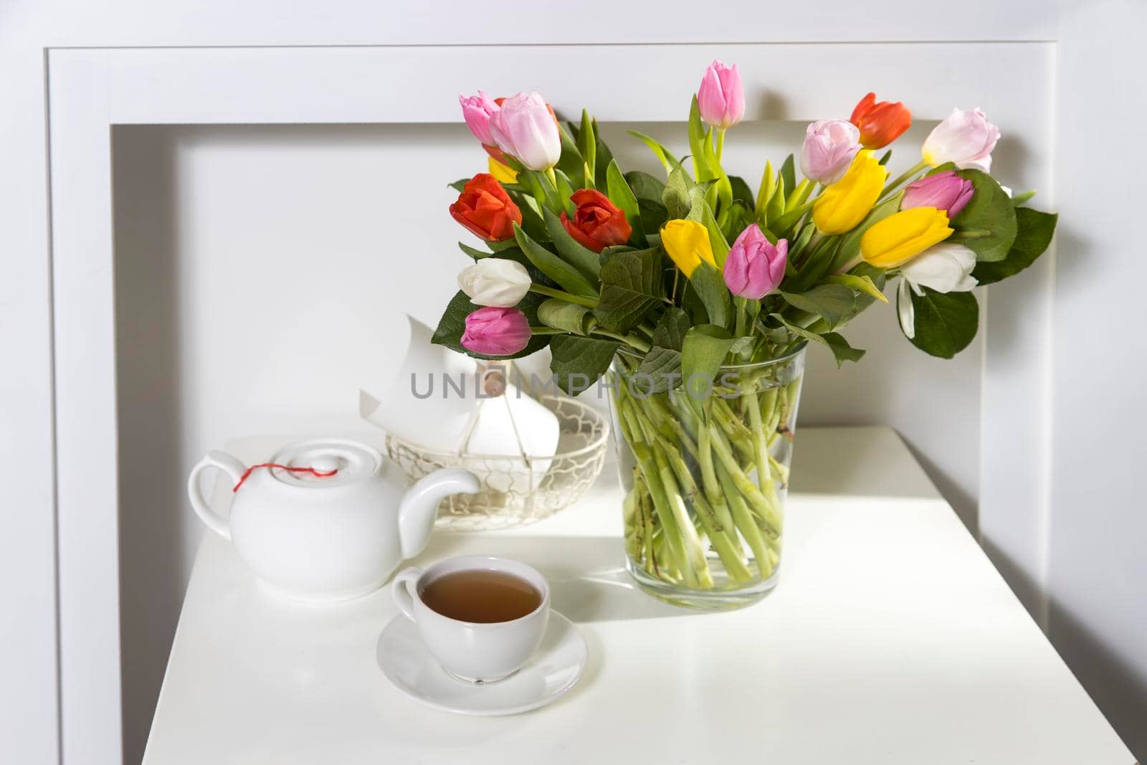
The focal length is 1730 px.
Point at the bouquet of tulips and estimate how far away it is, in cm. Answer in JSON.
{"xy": [720, 290], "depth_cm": 115.4}
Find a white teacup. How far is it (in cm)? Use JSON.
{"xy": [474, 637], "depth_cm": 117.3}
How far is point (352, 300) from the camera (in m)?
1.568
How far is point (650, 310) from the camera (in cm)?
118.4
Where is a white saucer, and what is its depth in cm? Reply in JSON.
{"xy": [491, 695], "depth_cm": 119.2}
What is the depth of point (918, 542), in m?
1.410
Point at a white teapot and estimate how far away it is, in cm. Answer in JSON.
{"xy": [327, 516], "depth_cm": 128.8}
